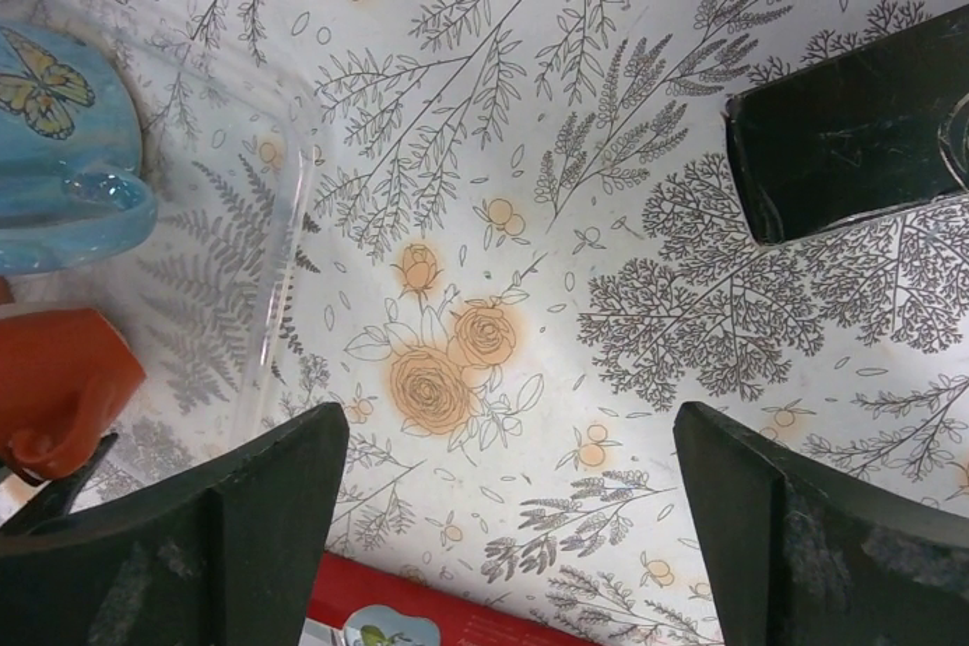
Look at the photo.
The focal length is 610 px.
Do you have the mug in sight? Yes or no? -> Yes
